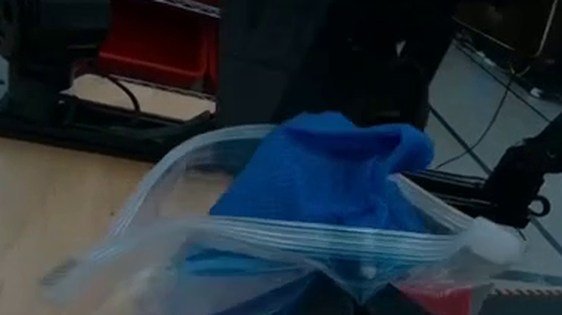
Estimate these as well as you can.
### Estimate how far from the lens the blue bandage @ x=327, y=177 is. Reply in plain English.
The scene depth at the blue bandage @ x=327, y=177 is 11.5 cm.

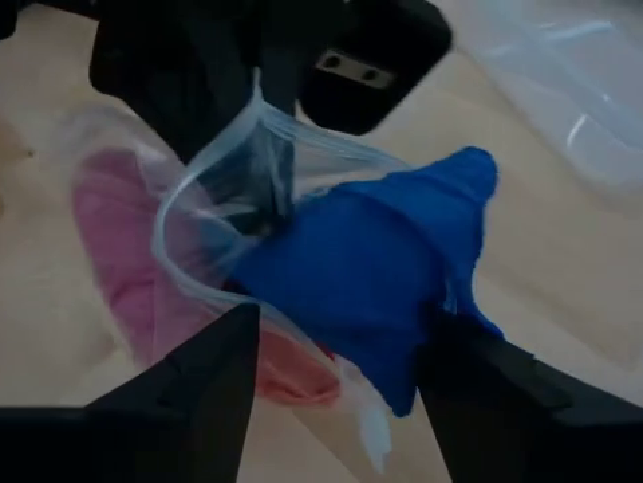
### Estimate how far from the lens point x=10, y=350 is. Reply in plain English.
The scene depth at point x=10, y=350 is 24.1 cm.

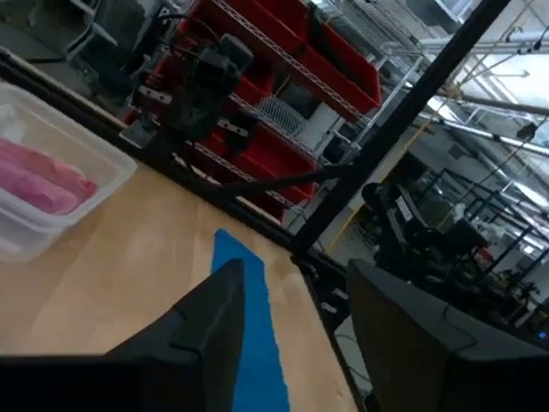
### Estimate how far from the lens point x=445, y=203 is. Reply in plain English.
The scene depth at point x=445, y=203 is 433.1 cm.

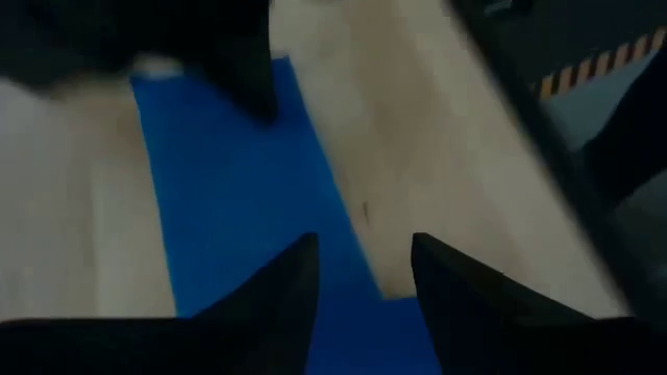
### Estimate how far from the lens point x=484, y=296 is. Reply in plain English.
The scene depth at point x=484, y=296 is 6.6 cm.

